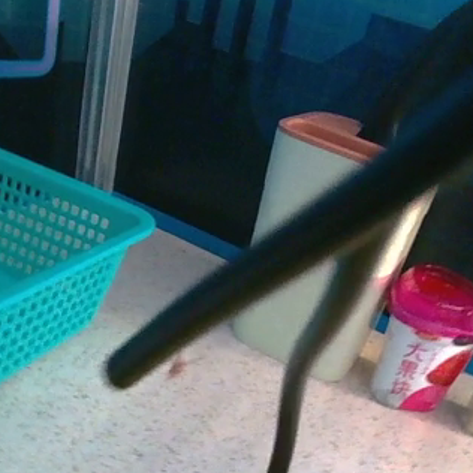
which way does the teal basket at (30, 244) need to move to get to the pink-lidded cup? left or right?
Right.
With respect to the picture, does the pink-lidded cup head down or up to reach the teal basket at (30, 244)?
Up.
